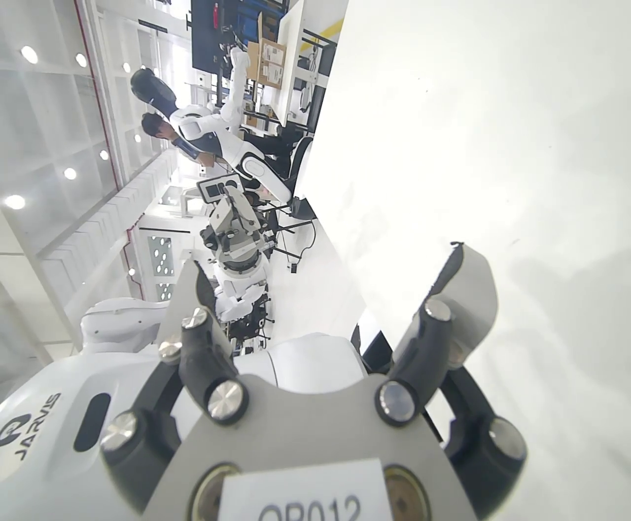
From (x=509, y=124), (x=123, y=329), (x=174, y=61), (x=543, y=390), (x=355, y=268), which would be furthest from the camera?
(x=174, y=61)

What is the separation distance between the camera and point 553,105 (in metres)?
0.154

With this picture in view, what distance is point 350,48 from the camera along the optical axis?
17.38 inches

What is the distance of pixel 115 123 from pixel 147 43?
63.84 inches

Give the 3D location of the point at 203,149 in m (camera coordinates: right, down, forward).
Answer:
(-0.793, -0.676, 1.514)

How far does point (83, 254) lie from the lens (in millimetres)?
3606

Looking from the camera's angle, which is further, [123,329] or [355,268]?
[123,329]

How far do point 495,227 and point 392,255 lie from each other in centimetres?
12.2

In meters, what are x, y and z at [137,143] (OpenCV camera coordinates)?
(-4.047, -2.327, 4.870)

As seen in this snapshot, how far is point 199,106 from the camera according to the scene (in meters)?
1.461

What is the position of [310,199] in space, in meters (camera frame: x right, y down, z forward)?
(-0.020, -0.130, 0.592)

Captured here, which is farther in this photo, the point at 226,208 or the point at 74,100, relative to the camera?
the point at 74,100

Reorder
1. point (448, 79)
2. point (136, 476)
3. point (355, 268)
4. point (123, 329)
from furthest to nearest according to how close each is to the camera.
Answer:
1. point (123, 329)
2. point (355, 268)
3. point (448, 79)
4. point (136, 476)

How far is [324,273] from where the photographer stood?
2.273 m

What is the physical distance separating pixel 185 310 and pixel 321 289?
2.237m

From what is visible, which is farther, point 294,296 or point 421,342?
point 294,296

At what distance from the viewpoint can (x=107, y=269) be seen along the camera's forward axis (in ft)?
13.918

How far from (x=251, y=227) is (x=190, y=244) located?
5.826m

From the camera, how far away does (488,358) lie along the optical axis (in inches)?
7.00

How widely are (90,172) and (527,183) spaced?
5.923 meters

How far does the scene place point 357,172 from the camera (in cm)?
38.9

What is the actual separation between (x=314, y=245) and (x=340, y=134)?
2101 mm

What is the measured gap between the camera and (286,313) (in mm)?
3445
